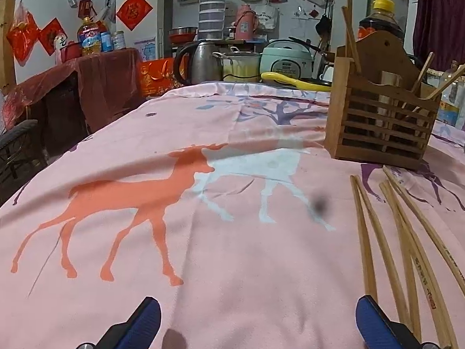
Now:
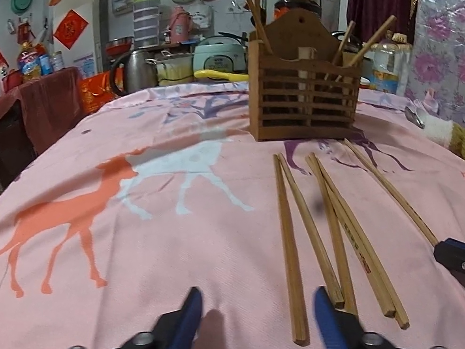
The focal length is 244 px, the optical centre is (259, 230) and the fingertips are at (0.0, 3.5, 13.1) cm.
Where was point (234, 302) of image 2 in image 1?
[318, 321]
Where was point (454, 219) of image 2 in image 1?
out of view
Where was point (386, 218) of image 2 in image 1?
[449, 258]
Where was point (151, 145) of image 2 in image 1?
[228, 142]
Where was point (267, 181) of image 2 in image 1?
[345, 202]
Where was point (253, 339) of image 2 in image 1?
out of view
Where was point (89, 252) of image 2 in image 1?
[162, 244]
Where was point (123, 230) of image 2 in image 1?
[201, 228]
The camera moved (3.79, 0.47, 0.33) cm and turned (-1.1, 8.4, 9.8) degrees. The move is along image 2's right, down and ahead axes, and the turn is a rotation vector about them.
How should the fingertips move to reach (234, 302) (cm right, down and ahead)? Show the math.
In image 1: (318, 321)
Lens distortion: too large to triangulate
Depth by eye: about 13.6 cm
Right of the camera = (x - centre x) * depth / focal length = (234 - 259) * 13.6 / 244 = -1.4 cm
Down from the camera = (y - centre y) * depth / focal length = (302 - 230) * 13.6 / 244 = 4.0 cm
Offset = (right, down, depth) - fingertips = (-1.4, 4.0, 13.6) - (0.0, 3.5, 13.1) = (-1.4, 0.5, 0.5) cm
Would closing now pinch that exact spot? yes
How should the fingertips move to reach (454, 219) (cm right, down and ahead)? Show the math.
In image 1: out of view, so can't triangulate
Depth by eye: about 19.5 cm
Right of the camera: about 20.5 cm
Down from the camera: about -1.2 cm
Offset = (right, down, depth) - fingertips = (20.5, -1.2, 19.5) - (0.0, 3.5, 13.1) = (20.5, -4.7, 6.4) cm
Would closing now pinch that exact spot? no
